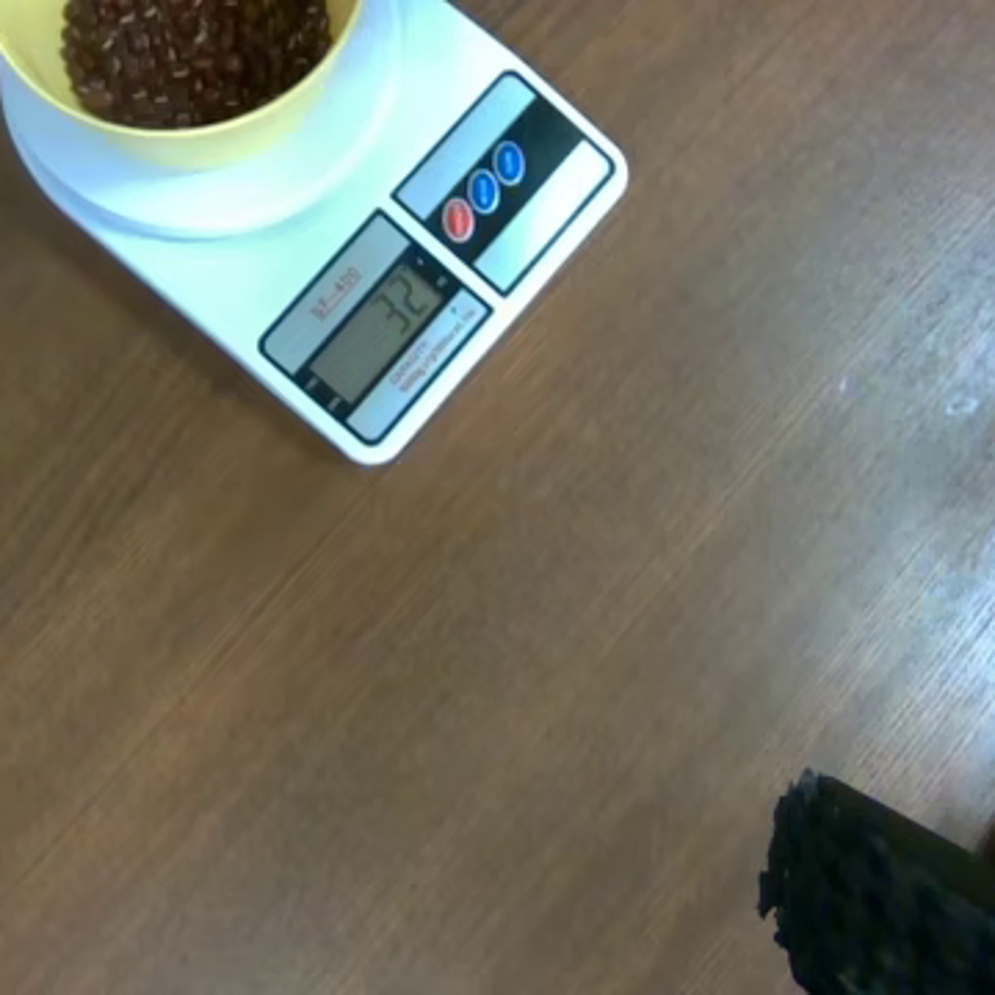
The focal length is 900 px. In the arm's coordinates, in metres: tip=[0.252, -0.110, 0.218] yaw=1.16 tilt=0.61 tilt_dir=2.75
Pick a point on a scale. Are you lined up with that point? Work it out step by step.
Scale: pixel (355, 252)
Where the gripper would land if lowered straight down: (378, 690)
Offset right in the image ≈ -0.009 m
Offset up in the image ≈ 0.154 m
Image right, in the arm's axes = (cos(yaw), sin(yaw)) = (cos(1.16), sin(1.16)) = (0.399, 0.917)
Image up, in the arm's axes = (-sin(yaw), cos(yaw)) = (-0.917, 0.399)
Move = offset right · image right + offset up · image up = -0.009 · (0.399, 0.917) + 0.154 · (-0.917, 0.399) = (-0.145, 0.053) m
Target = tip + move = (0.252, -0.110) + (-0.145, 0.053) = (0.107, -0.057) m
Length of the move = √((-0.145)² + 0.053²) = 0.154 m
Lined up (within 0.02 m)? 0.154 ≥ 0.02, so no
